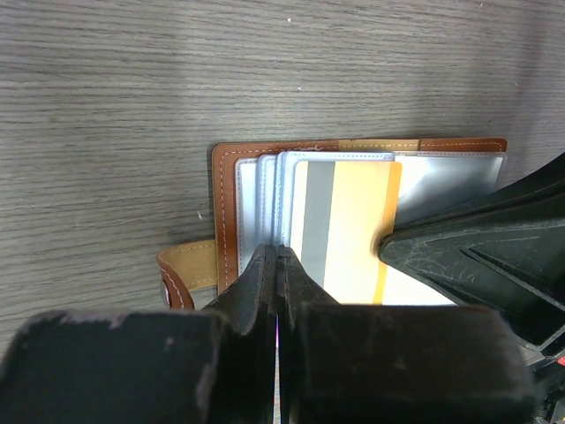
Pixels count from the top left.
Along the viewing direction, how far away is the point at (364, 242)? 16.6 centimeters
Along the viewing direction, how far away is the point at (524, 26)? 18.6 centimeters
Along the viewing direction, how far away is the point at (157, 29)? 11.8 centimeters
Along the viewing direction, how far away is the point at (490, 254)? 15.1 centimeters
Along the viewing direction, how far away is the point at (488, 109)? 19.3 centimeters
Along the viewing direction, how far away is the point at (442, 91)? 17.6 centimeters
